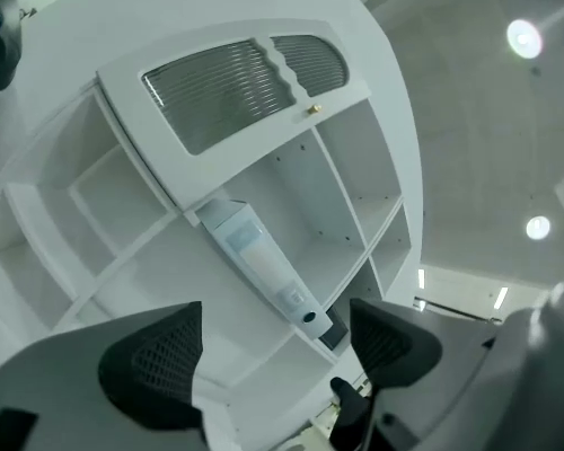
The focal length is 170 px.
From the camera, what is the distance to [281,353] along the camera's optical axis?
25.95 inches

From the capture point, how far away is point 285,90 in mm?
301

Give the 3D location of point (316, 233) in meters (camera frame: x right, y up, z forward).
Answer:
(0.139, -0.035, 0.681)

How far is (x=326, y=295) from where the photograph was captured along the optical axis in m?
0.449

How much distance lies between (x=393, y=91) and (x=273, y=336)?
200.6cm

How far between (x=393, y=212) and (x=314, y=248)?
0.334 meters

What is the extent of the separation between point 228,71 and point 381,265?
901 mm

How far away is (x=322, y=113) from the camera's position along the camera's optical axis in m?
0.348

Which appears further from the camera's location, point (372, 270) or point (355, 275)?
point (355, 275)

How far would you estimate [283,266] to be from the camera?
24.4 centimetres

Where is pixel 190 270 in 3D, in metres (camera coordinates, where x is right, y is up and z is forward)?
(-0.285, -0.142, 0.485)

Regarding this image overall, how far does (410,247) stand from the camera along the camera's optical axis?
28.39 inches

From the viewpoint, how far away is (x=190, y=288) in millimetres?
489

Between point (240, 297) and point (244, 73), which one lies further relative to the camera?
point (240, 297)

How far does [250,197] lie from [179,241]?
0.263 m

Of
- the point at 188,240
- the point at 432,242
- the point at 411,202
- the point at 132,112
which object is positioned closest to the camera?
the point at 132,112

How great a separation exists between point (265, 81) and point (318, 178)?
272 mm

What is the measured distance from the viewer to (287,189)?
2.024ft

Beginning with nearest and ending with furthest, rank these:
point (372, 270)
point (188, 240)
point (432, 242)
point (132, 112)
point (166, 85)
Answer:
point (132, 112) → point (166, 85) → point (188, 240) → point (372, 270) → point (432, 242)

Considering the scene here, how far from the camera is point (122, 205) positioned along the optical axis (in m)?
0.360

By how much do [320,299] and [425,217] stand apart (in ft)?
16.935

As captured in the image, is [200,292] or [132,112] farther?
[200,292]

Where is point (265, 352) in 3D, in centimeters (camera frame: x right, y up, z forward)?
(-6.9, -56.5, 66.1)
